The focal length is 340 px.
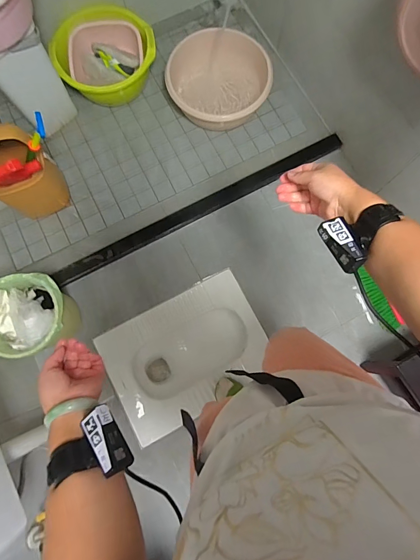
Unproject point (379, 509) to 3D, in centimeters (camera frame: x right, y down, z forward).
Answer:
(9.7, 13.1, 19.8)

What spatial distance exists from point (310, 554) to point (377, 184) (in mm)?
1360

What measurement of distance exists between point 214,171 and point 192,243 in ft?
1.041

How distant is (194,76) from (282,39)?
0.401m

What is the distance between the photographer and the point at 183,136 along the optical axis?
4.719 ft

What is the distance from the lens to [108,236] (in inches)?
54.11

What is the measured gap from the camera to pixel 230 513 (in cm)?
26.2

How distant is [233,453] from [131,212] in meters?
1.180

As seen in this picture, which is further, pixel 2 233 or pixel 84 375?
pixel 2 233

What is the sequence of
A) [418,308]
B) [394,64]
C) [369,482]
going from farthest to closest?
[394,64], [418,308], [369,482]

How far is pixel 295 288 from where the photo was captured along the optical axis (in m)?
1.313

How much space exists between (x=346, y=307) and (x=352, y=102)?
0.758m

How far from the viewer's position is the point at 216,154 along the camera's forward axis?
4.694ft

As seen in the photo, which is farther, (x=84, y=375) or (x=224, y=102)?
(x=224, y=102)

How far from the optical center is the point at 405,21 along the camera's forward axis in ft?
2.488

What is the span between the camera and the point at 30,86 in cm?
124.7

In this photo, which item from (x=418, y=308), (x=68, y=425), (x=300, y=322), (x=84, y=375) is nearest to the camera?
(x=418, y=308)

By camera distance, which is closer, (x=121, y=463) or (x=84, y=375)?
(x=121, y=463)

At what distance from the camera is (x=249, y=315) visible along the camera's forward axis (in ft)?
4.363

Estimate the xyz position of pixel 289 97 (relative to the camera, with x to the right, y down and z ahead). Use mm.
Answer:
(343, -790, 1448)

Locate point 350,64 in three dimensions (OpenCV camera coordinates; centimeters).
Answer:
(49.1, -75.3, 116.6)

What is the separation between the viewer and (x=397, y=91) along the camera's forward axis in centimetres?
104.5

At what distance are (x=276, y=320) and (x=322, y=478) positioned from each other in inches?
43.12
